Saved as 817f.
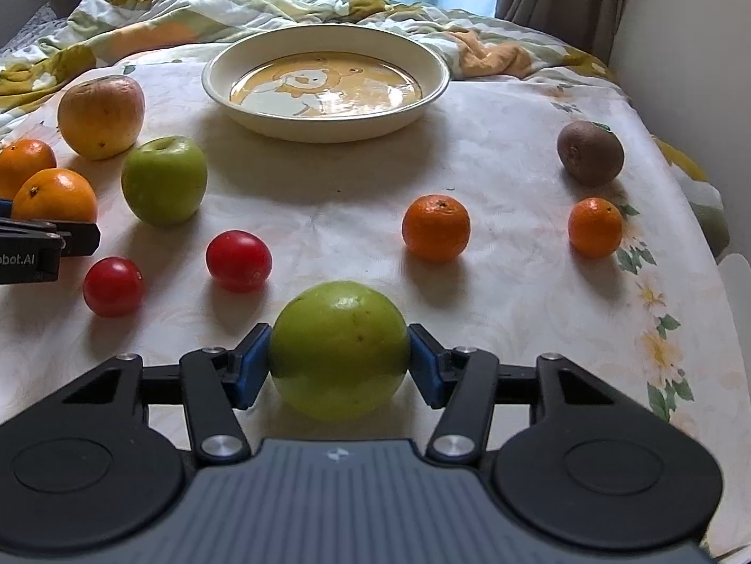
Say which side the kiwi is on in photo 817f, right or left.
right
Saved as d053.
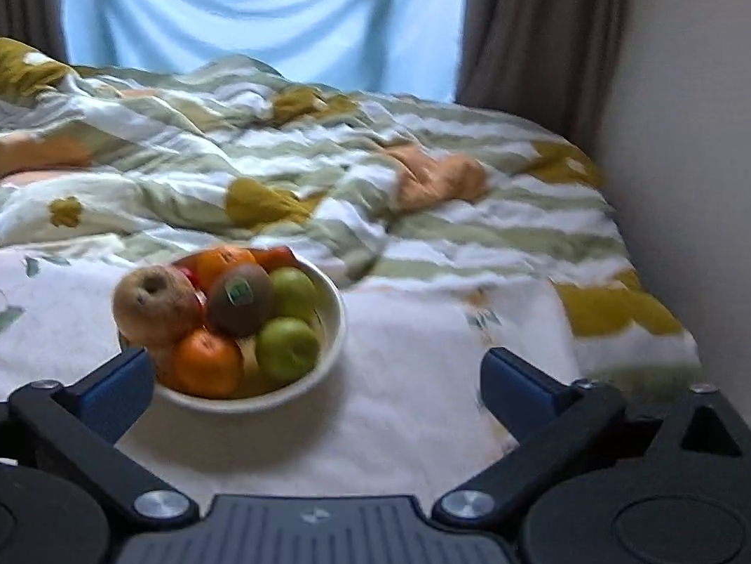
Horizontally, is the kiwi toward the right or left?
left
